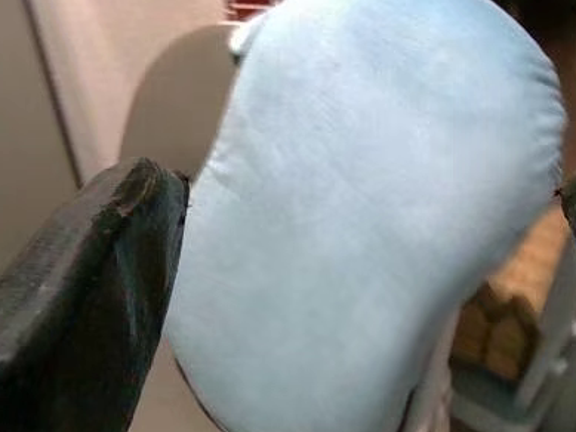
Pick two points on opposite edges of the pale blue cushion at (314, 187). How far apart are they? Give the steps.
Physical size ≈ 27.8 cm
Opposite edges: (221, 126), (473, 292)
Apparent size = sqrt((473 - 221)^2 + (292 - 126)^2) = 302 px
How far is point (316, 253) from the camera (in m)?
0.510
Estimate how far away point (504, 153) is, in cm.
46.6
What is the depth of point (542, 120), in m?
0.483
